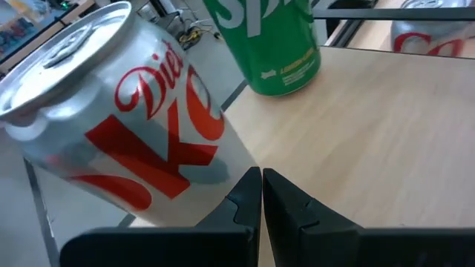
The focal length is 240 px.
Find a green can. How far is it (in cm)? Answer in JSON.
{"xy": [266, 26], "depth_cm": 14.6}
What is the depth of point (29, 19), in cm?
212.2
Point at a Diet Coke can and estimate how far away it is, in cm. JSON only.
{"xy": [113, 117], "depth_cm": 6.6}
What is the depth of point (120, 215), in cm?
156.0
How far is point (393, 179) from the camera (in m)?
0.130
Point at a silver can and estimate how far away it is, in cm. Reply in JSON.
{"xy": [434, 38], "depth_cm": 22.3}
